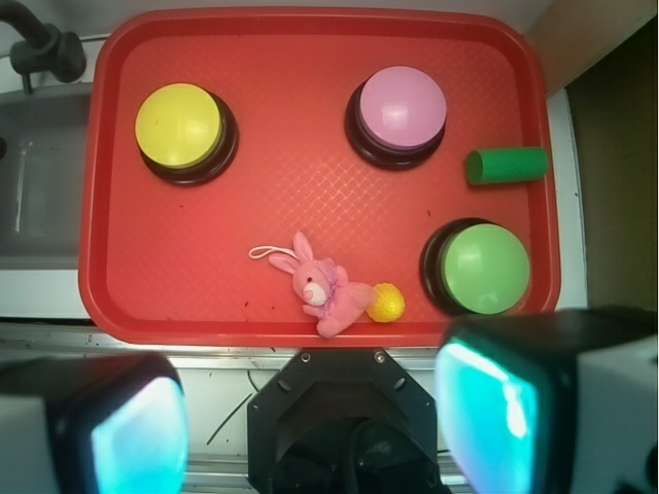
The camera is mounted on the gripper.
Question: Does the cylinder at x=505, y=166 measure less than 7 cm from side to side?
Answer: yes

Question: What is the length of the cylinder at x=505, y=166 at its widest or tallest, whichever is longer? [centimetres] Round it.
Answer: 7 cm, roughly.

Question: Distance between the green button at x=483, y=268 and the cylinder at x=505, y=166 please
[centimetres] Round it.
Answer: I get 9 cm.

